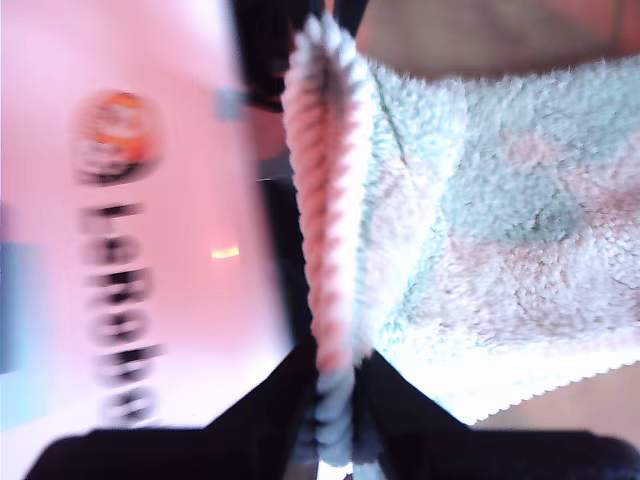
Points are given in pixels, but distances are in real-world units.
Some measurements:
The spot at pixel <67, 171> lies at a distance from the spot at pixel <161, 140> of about 0.047 meters.
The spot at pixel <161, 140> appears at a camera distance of 0.220 meters.
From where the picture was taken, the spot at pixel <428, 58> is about 0.227 meters away.
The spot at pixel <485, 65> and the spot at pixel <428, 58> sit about 0.028 meters from each other.
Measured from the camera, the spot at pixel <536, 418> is 0.193 meters away.
